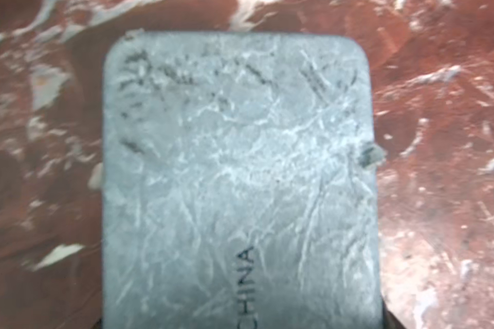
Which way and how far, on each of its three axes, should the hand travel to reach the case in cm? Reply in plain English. The fingertips need to go 0.1 cm left, 4.1 cm up and 0.0 cm back.
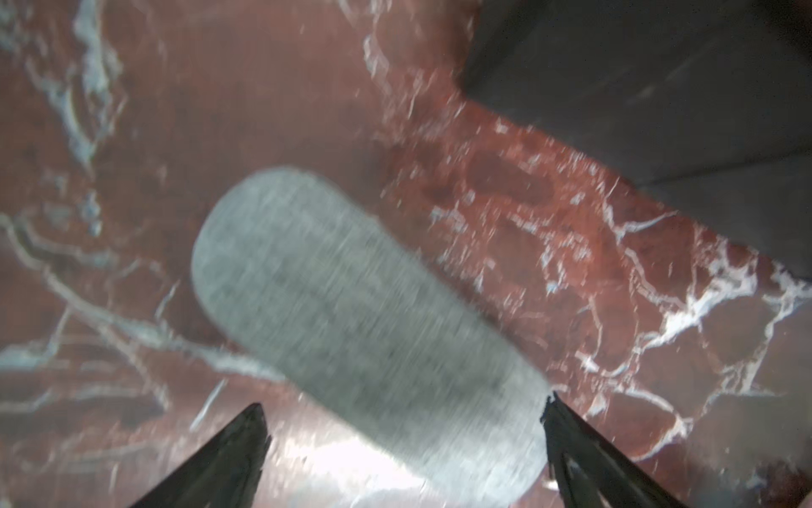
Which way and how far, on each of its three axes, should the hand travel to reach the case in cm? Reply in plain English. The fingertips need to go 2.0 cm left, 0.1 cm up and 4.0 cm forward.
